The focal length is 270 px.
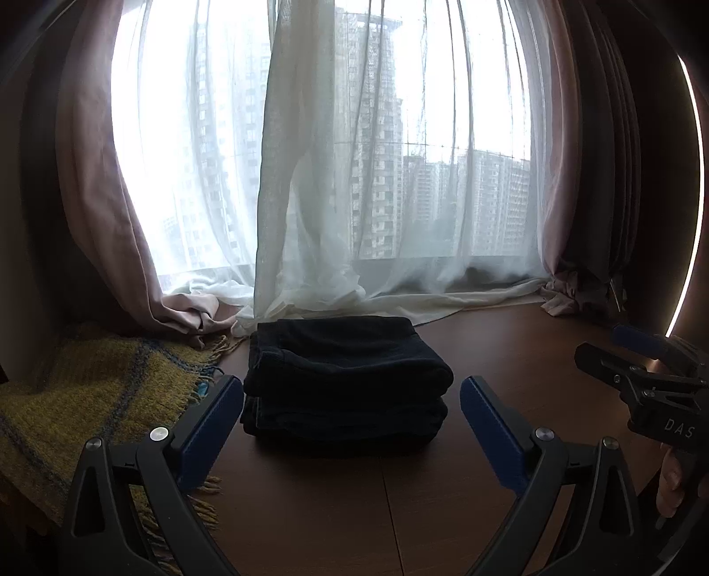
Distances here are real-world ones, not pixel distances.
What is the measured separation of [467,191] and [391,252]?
0.848 feet

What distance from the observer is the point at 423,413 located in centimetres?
32.2

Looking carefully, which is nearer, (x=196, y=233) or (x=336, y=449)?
(x=336, y=449)

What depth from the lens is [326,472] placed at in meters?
0.324

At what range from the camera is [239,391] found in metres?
0.109

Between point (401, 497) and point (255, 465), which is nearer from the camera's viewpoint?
point (401, 497)

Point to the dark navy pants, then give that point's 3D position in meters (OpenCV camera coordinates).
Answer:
[346, 381], at (-0.006, 0.098, 0.315)

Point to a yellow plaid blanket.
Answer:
(89, 399)

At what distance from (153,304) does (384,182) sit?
0.577m

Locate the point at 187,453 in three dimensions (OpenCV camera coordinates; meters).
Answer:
(-0.051, 0.048, 0.063)

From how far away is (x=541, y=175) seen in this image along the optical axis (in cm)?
56.9

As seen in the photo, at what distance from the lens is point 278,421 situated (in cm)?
32.2

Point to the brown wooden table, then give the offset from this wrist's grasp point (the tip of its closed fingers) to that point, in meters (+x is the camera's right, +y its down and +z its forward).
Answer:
[510,355], offset (0.355, 0.089, 0.393)

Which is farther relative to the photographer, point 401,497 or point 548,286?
point 548,286

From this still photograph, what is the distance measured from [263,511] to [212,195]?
25.70 inches

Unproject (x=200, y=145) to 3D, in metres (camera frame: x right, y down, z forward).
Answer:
(-0.354, -0.363, 0.491)

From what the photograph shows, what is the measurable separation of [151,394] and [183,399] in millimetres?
64

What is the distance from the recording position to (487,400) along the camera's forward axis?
0.089m

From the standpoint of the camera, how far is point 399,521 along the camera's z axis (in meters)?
0.252

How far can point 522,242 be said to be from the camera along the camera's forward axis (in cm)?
70.8
